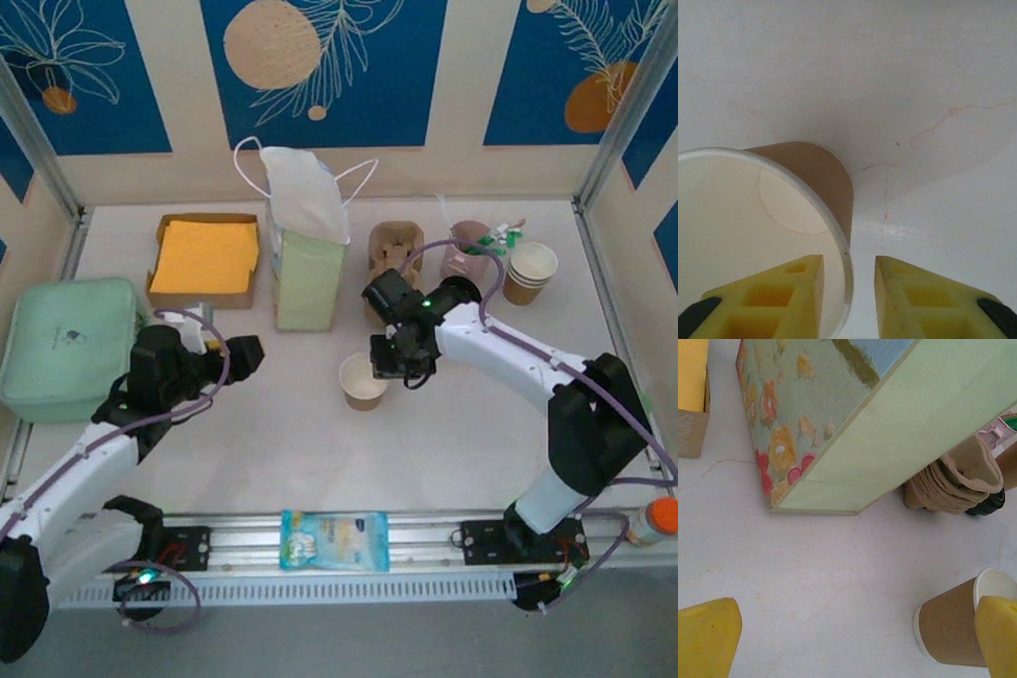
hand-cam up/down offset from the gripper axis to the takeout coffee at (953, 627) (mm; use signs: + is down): +133
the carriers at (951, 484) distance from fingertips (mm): 262
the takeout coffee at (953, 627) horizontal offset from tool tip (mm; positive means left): -88
